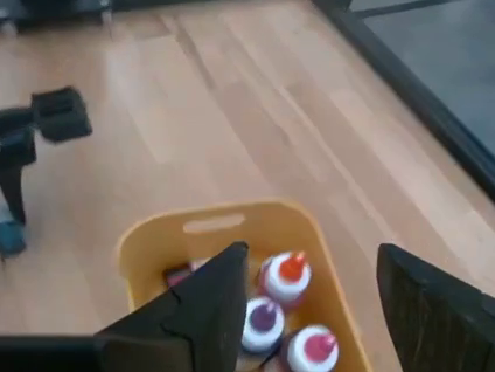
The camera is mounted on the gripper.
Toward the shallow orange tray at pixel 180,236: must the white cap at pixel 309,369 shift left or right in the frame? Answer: left
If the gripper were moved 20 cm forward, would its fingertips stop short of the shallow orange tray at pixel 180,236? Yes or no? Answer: no
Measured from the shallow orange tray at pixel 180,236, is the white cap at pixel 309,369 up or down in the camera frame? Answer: down
